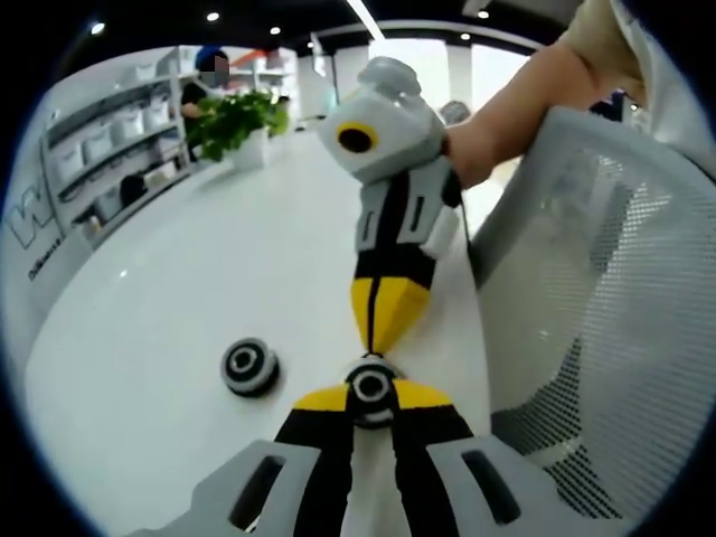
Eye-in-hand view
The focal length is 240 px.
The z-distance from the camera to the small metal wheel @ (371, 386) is 12.6 centimeters.
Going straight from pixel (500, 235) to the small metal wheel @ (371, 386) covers 19.4 centimeters.
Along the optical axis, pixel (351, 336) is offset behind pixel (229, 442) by 6.5 centimeters.
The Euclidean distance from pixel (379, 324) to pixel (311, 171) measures 49.7 centimeters.
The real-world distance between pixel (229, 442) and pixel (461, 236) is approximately 30.0 centimeters.
